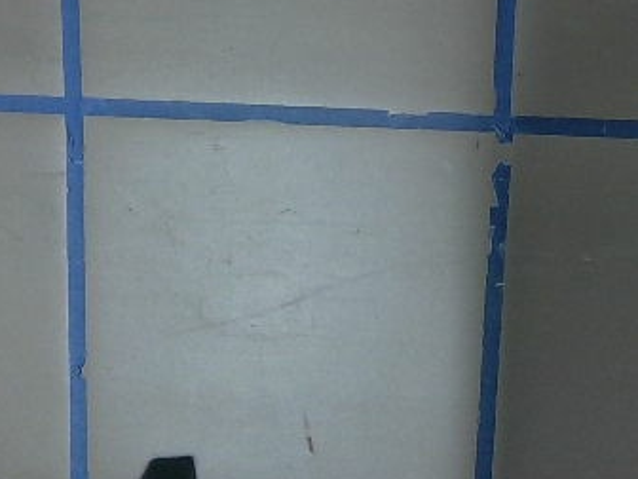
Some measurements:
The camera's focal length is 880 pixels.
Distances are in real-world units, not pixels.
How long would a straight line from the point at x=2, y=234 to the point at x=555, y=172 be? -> Roughly 0.317 meters
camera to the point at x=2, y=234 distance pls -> Roughly 0.526 meters
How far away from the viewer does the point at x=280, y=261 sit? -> Roughly 0.509 meters
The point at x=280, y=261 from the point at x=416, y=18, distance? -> Roughly 0.157 meters
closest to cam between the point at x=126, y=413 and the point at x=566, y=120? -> The point at x=566, y=120
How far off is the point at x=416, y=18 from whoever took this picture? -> Roughly 0.464 meters
